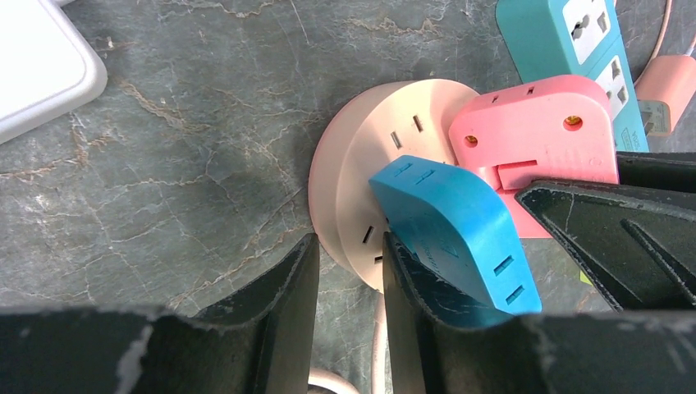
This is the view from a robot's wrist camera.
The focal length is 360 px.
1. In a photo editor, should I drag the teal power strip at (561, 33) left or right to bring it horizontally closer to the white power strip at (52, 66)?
left
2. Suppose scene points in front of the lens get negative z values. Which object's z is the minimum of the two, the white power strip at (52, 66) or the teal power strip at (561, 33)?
the teal power strip
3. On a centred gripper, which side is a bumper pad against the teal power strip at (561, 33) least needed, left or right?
left
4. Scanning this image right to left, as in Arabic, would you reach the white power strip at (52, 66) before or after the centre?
after
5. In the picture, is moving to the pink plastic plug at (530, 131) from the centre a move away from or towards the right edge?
towards
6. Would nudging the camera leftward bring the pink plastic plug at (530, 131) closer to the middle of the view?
no
